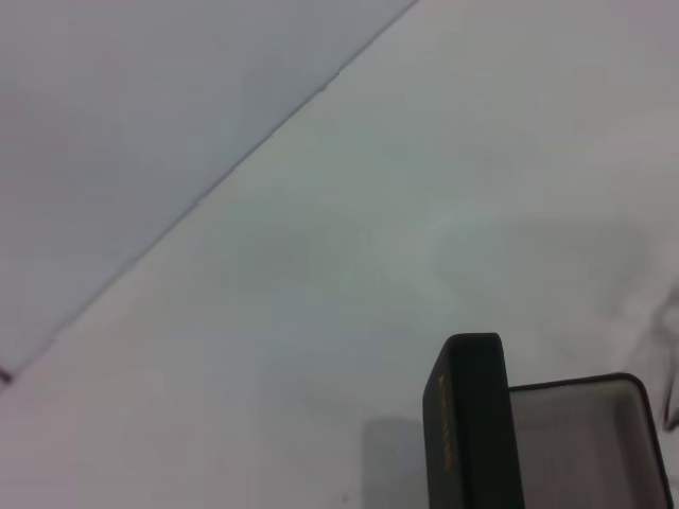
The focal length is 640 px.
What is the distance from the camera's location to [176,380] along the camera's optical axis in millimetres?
331

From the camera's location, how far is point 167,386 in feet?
1.083

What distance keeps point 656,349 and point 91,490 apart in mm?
269

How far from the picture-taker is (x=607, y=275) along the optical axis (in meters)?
0.319

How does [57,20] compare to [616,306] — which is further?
[616,306]

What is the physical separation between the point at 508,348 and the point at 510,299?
0.026 m

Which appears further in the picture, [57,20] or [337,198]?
[337,198]

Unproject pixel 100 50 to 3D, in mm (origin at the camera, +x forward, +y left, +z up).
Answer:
(280, 100, 89)

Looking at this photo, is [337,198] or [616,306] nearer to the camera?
[616,306]

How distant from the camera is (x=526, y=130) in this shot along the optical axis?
376mm

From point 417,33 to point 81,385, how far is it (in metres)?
0.301

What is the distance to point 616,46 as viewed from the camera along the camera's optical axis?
15.75 inches

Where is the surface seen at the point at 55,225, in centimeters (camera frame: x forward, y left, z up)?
(31.2, 13.3, 1.6)

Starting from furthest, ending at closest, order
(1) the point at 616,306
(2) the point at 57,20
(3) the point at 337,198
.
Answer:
(3) the point at 337,198 > (1) the point at 616,306 > (2) the point at 57,20

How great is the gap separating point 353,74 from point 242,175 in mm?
101

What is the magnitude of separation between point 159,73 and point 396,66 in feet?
0.555

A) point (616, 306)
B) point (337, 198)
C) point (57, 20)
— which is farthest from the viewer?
point (337, 198)

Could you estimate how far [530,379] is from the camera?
0.976 ft

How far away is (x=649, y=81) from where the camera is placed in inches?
15.02

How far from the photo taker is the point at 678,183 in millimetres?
341

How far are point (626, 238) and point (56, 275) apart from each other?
28.8cm

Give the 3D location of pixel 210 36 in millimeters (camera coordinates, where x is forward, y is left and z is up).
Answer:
(322, 60, 110)

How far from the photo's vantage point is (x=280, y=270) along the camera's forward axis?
0.355 m
